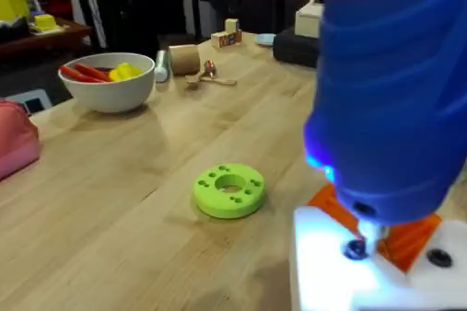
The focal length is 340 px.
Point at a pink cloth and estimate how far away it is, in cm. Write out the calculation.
Location: (8, 143)
Edges: (13, 100), (13, 173)
Size in the image = 173 - 100 = 73 px
True size: about 10.0 cm
Distance = focal length * true size / size in the image = 340 * 10.0 / 73 = 46.6 cm
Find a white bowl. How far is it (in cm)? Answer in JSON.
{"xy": [107, 87], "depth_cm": 52.4}
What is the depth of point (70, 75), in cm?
56.1
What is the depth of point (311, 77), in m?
0.770
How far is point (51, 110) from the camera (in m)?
0.590
